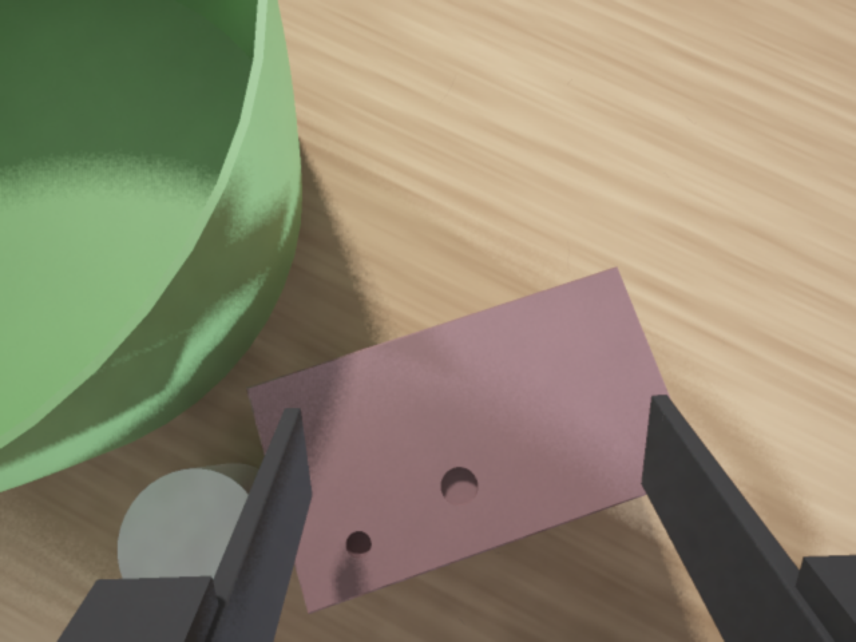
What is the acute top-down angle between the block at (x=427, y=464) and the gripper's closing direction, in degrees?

16

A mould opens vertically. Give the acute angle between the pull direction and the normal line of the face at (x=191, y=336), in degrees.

84

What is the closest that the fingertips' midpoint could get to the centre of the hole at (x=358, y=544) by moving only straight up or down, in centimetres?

3.3

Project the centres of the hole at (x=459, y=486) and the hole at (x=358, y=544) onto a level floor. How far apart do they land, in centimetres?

2.6

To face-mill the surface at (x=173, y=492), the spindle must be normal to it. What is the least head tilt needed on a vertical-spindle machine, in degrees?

0

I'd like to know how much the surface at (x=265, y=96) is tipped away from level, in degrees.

87

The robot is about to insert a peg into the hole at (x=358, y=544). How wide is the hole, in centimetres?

0.6

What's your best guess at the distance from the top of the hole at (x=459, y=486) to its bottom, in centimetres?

0.3

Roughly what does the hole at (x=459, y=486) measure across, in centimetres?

0.9

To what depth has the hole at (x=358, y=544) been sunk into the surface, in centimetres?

0.5

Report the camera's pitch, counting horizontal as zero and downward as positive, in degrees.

79

